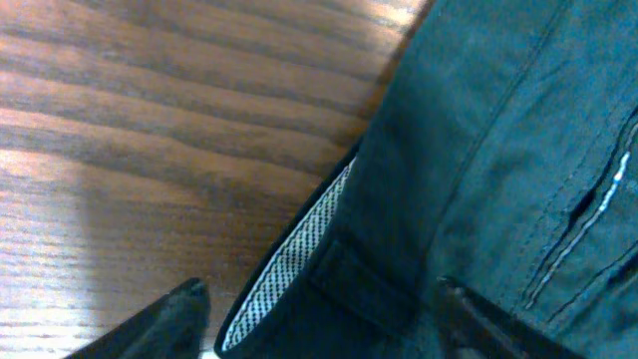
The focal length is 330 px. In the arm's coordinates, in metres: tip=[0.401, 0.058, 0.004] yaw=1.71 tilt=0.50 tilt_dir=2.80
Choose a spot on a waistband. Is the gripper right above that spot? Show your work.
Waistband: pixel (289, 269)
Going straight down, the gripper lands at: (311, 285)
Gap right in the image ~ -0.007 m
Gap up in the image ~ 0.005 m
Image right, in the arm's axes = (cos(yaw), sin(yaw)) = (cos(1.71), sin(1.71)) = (-0.139, 0.990)
Image up, in the arm's axes = (-sin(yaw), cos(yaw)) = (-0.990, -0.139)
Move = gap right * image right + gap up * image up = -0.007 * (-0.139, 0.990) + 0.005 * (-0.990, -0.139) = (-0.004, -0.008) m
New position = tip + move = (0.401, 0.058) + (-0.004, -0.008) = (0.397, 0.050) m
Length of the move = sqrt((-0.004)**2 + (-0.008)**2) = 0.009 m
Lined up (within 0.02 m)? 0.009 < 0.02, so yes
